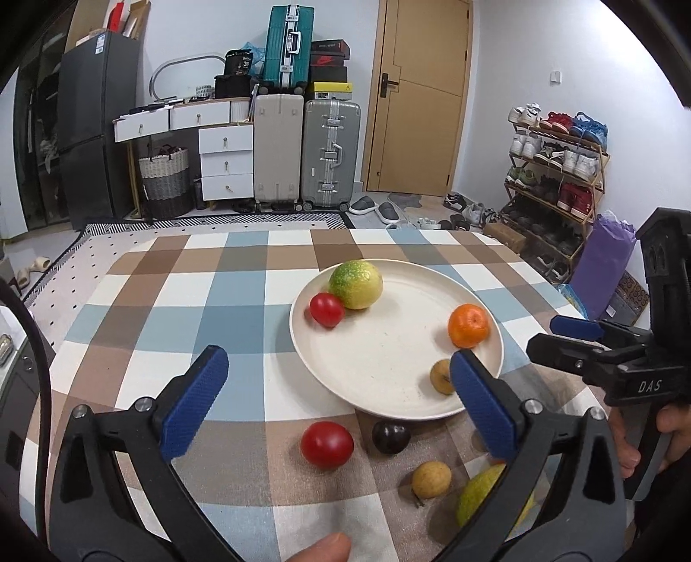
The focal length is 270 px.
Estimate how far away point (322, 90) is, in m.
1.39
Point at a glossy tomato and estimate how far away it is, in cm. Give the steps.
Position in the image: (327, 309)
Endpoints: (311, 298), (340, 321)
Size in pixels = √((340 − 311)² + (321 − 298)²) = 37 px
Actual size ≈ 3.3 cm
Distance = focal length × actual size / size in pixels = 270 × 3.3 / 37 = 24.1 cm
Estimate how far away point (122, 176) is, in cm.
131.8
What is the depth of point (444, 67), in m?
1.66
